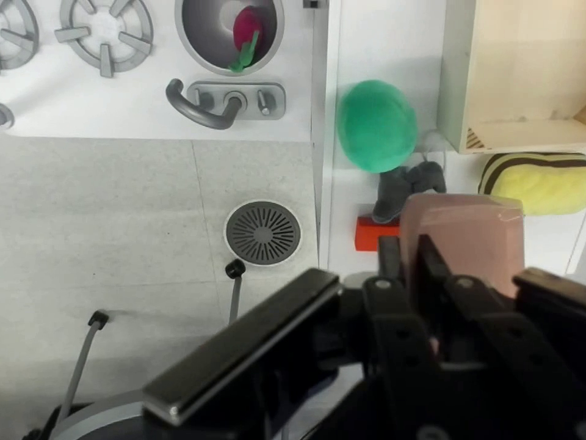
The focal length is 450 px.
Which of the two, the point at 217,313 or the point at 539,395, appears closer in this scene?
the point at 539,395

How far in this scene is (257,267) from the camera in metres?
1.48

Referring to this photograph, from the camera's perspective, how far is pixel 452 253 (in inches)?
7.04

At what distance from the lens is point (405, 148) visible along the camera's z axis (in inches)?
12.55

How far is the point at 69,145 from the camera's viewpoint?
1.31 metres

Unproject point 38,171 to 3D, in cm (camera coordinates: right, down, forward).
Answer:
(-73.1, -14.0, 135.4)

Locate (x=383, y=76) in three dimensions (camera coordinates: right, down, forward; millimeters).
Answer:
(71, -113, 348)

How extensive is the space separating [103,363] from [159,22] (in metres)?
1.40

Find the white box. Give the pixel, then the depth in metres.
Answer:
(388, 45), 0.337 metres

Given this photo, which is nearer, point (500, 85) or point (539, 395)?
point (539, 395)

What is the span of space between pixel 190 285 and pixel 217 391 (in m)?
1.50

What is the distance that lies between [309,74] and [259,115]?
10.4 centimetres

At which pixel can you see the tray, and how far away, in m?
(467, 229), 0.178 m

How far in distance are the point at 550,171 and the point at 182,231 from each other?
1221 mm

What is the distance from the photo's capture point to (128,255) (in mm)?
1483

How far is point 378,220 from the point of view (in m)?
0.38

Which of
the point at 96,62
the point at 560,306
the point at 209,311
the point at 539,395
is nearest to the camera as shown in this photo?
the point at 539,395

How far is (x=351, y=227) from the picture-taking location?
1.362 ft

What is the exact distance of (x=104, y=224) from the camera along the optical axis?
56.31 inches

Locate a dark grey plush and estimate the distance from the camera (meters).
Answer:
(394, 187), 0.369 meters
